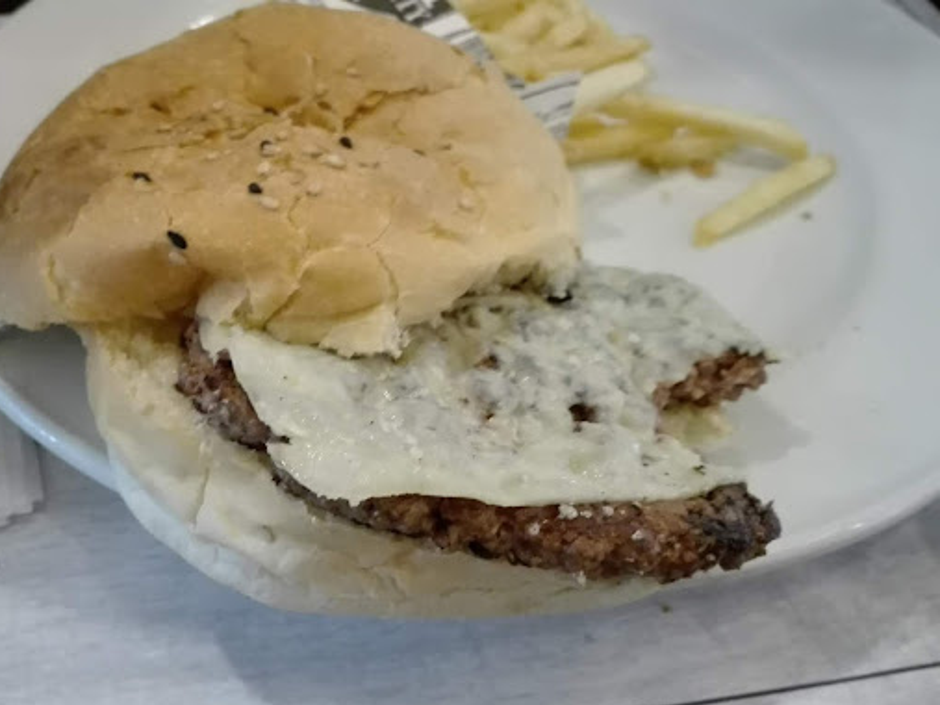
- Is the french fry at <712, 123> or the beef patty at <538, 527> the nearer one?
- the beef patty
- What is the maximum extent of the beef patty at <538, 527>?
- 9.7 centimetres
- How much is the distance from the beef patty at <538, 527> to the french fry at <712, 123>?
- 15.9 centimetres
